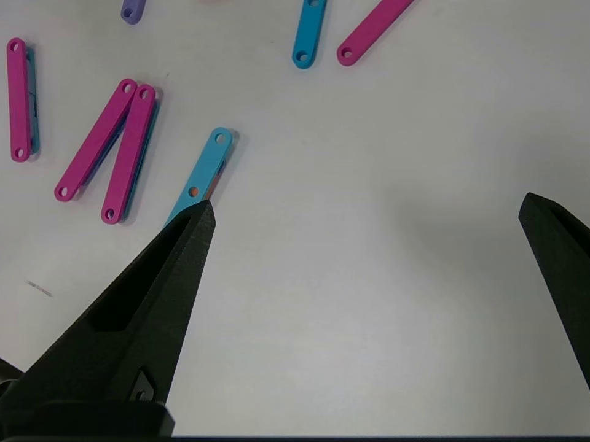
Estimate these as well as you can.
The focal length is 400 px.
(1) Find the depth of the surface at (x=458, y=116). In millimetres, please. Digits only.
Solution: 296
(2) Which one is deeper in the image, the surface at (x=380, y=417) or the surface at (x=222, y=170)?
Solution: surface at (x=222, y=170)
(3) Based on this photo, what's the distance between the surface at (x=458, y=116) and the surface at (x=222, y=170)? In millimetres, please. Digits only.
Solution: 198
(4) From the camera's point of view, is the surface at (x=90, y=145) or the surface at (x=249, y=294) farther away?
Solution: surface at (x=90, y=145)
